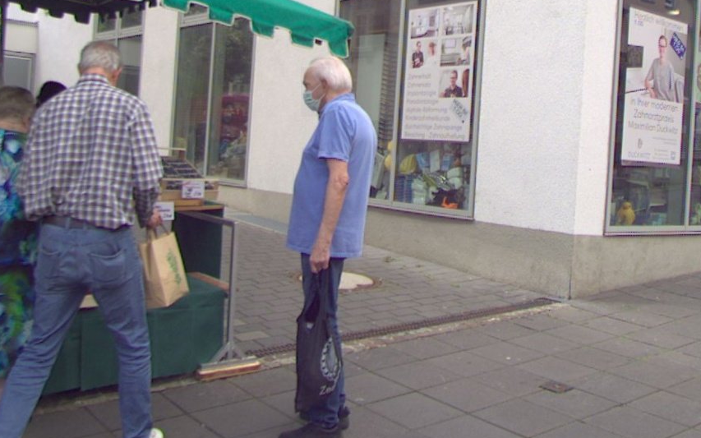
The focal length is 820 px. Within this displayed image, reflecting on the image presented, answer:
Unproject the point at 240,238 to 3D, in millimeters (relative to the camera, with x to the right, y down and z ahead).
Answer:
(-620, 100, 4717)

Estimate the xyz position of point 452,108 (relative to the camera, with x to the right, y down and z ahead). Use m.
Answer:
(1.04, -1.08, 8.15)

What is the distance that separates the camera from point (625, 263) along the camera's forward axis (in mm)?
7366

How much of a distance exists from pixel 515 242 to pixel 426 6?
8.63ft

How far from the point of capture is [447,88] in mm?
8190

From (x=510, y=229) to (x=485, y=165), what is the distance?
667mm

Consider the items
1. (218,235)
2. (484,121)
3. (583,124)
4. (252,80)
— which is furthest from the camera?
(252,80)

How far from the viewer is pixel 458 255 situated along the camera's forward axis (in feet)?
26.5

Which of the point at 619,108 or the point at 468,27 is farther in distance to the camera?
the point at 468,27

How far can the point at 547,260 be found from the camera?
283 inches

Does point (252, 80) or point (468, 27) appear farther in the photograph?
point (252, 80)

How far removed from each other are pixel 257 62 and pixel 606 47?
5391 millimetres

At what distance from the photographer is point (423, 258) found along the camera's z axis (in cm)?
820

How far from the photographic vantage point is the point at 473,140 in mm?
7868

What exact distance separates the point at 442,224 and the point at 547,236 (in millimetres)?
1365

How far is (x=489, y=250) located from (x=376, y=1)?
3709mm

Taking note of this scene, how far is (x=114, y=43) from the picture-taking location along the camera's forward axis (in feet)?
12.0

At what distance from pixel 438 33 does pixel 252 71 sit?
3493 mm

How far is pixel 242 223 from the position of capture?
467 centimetres

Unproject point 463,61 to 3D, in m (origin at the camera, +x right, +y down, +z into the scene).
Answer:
(1.14, -1.51, 7.97)

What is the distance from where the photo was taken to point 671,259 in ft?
25.7

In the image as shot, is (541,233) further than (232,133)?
No

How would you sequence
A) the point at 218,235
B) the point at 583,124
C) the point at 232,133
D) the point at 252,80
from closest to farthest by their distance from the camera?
the point at 218,235 < the point at 583,124 < the point at 252,80 < the point at 232,133
